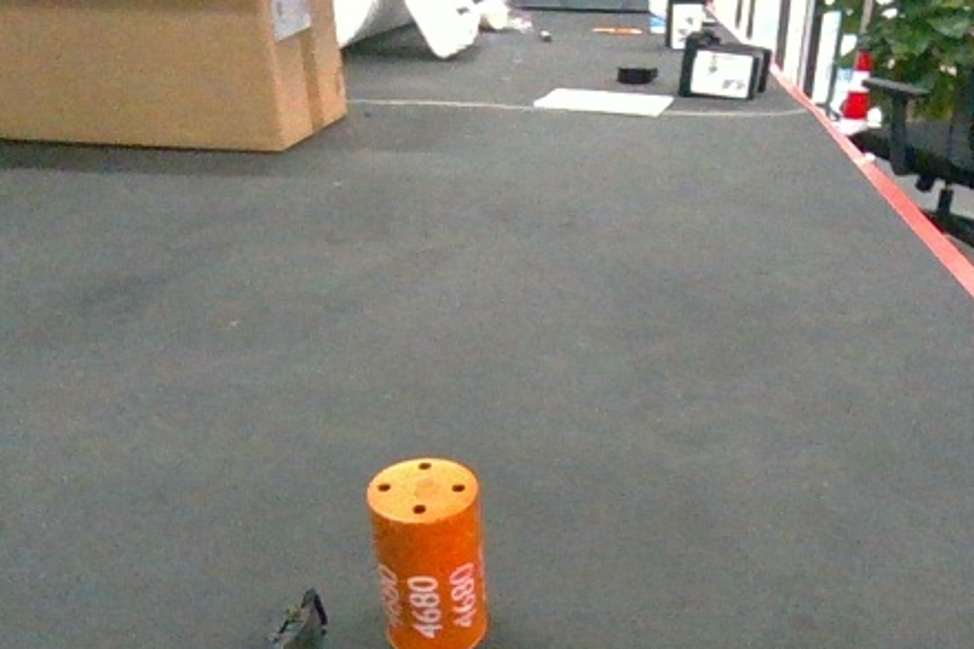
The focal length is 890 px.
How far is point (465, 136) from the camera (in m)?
1.277
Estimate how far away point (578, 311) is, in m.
0.744
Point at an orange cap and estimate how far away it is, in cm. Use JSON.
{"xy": [428, 528], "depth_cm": 35.5}
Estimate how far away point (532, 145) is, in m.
1.231
